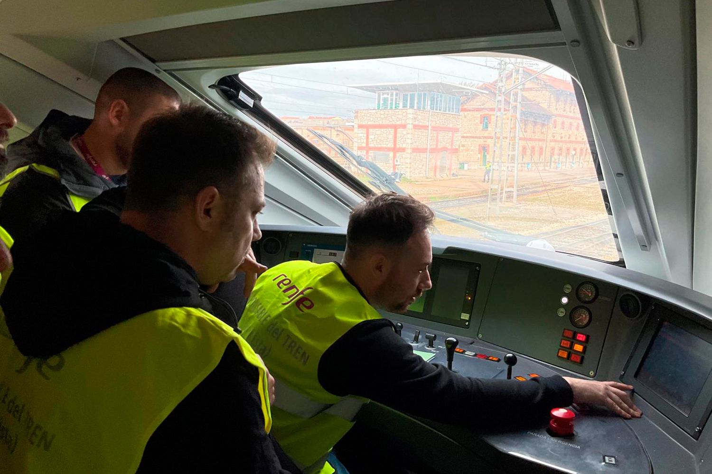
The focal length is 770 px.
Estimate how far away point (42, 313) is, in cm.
128.0
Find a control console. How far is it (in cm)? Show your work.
Pixel: (542, 441)
Endpoints: (397, 330), (649, 473)
Span in the image = sqrt((649 - 397)^2 + (473 - 330)^2) = 290 px
Real span: about 68.3 cm
Depth = focal length * real span / span in the image = 770 * 68.3 / 290 = 181.3 cm
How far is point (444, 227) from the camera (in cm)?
328.6
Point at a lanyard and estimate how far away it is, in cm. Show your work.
Pixel: (89, 157)
Endpoints: (75, 137), (107, 180)
Span in the image = sqrt((107 - 75)^2 + (180 - 137)^2) = 54 px
Real span: about 16.2 cm
Depth = focal length * real span / span in the image = 770 * 16.2 / 54 = 231.0 cm
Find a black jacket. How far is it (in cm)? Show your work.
Pixel: (431, 382)
Endpoints: (322, 357), (567, 405)
Span in the image = sqrt((567 - 322)^2 + (405 - 357)^2) = 250 px
Real span: about 57.9 cm
Depth = focal length * real span / span in the image = 770 * 57.9 / 250 = 178.3 cm
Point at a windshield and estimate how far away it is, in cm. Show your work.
Pixel: (458, 143)
Endpoints: (245, 72), (606, 203)
Span in the image = sqrt((606 - 245)^2 + (203 - 72)^2) = 384 px
Real span: about 140.9 cm
Depth = focal length * real span / span in the image = 770 * 140.9 / 384 = 282.5 cm
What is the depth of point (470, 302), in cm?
254.3
